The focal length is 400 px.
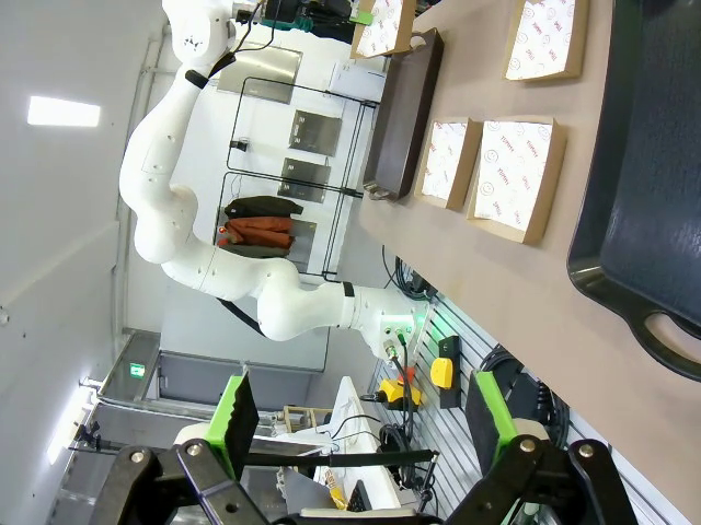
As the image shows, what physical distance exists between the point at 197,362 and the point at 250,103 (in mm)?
3155

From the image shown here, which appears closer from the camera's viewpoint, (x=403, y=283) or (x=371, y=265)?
(x=403, y=283)

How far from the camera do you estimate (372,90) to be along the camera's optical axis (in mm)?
4307

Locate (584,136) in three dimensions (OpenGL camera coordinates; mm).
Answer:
(248, 144, -357)

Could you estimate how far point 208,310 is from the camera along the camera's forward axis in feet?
14.695

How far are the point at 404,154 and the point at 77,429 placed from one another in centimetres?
80.9

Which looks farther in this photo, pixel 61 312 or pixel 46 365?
pixel 61 312

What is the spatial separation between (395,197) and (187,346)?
4.409 metres

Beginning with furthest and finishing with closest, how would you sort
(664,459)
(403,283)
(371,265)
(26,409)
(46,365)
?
(371,265), (46,365), (26,409), (403,283), (664,459)

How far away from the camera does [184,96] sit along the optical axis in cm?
60.8

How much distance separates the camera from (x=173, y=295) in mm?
4349

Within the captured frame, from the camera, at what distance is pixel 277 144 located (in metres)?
4.334

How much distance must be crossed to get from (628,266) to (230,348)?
4786 mm

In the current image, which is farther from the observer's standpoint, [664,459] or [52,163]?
[52,163]

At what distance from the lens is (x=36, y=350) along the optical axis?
7.628ft

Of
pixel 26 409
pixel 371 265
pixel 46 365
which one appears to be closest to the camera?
pixel 26 409

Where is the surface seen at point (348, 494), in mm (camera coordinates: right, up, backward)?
(-8, -651, -1030)

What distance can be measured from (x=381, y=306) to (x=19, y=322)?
8.750 ft

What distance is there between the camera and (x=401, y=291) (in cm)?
101.8

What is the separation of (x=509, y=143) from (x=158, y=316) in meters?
4.743

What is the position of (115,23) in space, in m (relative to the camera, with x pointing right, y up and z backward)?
(-2.095, 2.200, -2.580)

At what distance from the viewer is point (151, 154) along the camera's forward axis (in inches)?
24.96

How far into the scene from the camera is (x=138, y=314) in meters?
4.348
